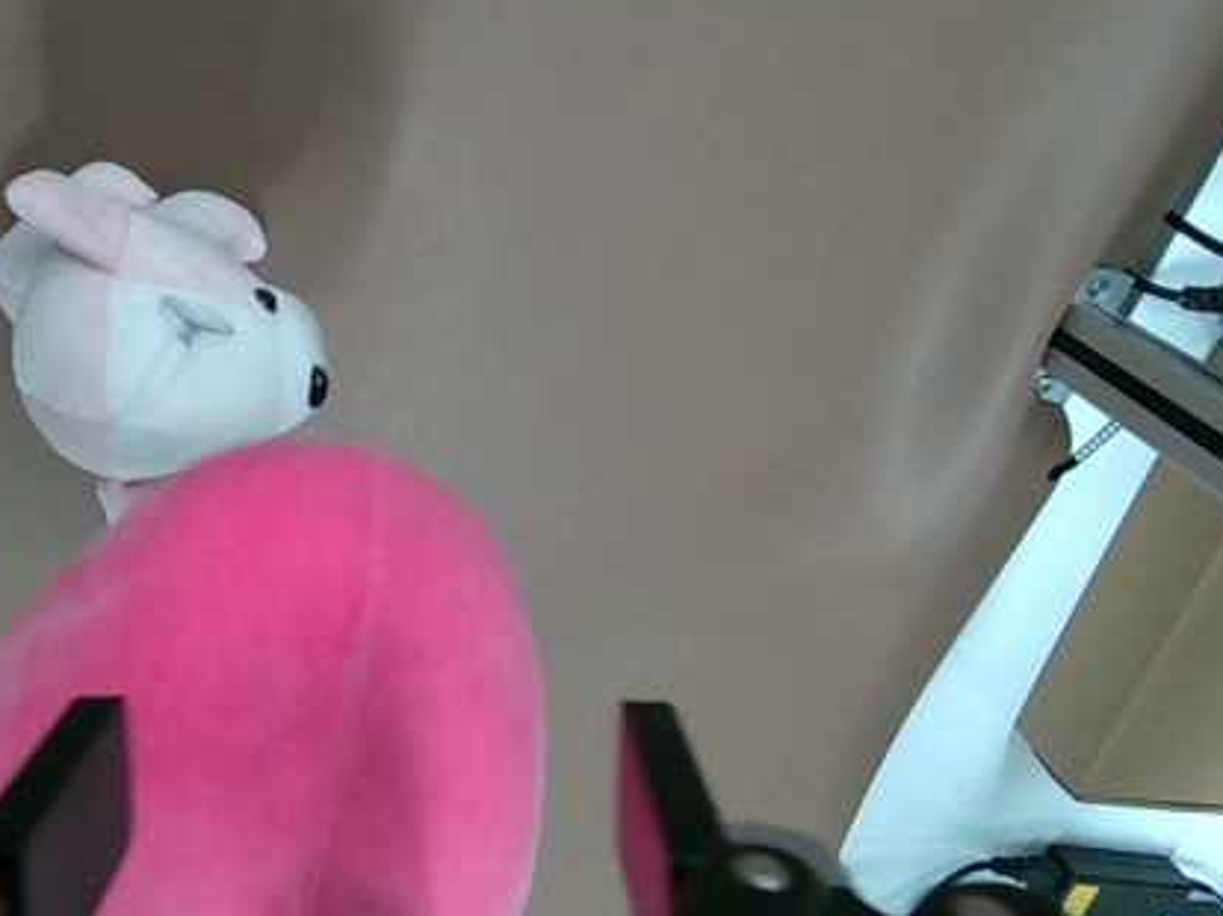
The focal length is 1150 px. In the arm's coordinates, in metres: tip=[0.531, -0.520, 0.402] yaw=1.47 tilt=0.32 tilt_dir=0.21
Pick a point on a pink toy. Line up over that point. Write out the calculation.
Pink toy: at (308, 624)
Where the gripper would land: (374, 790)
Gap right in the image ~ -0.008 m
Gap up in the image ~ 0.014 m
Image right, in the arm's axes = (cos(yaw), sin(yaw)) = (cos(1.47), sin(1.47)) = (0.101, 0.995)
Image up, in the arm's axes = (-sin(yaw), cos(yaw)) = (-0.995, 0.101)
Move = gap right * image right + gap up * image up = -0.008 * (0.101, 0.995) + 0.014 * (-0.995, 0.101) = (-0.015, -0.007) m
New position = tip + move = (0.531, -0.520) + (-0.015, -0.007) = (0.516, -0.527) m
Distance to move = sqrt((-0.015)**2 + (-0.007)**2) = 0.017 m
Lined up before moving (within 0.02 m)? 0.017 < 0.02, so yes
